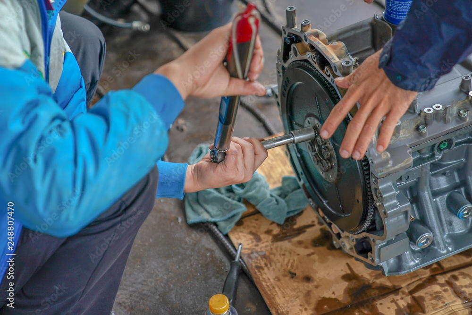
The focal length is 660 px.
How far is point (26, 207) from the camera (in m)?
0.76
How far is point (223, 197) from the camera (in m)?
1.35
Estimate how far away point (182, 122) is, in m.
1.62
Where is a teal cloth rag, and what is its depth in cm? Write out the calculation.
Position in the image: (234, 195)
Edges: (184, 199), (307, 200)
Size in pixels = sqrt((307 - 184)^2 + (200 - 199)^2) = 123 px
Real size ≈ 25.0 cm
Distance = focal length * real size / size in pixels = 660 * 25.0 / 123 = 134.1 cm
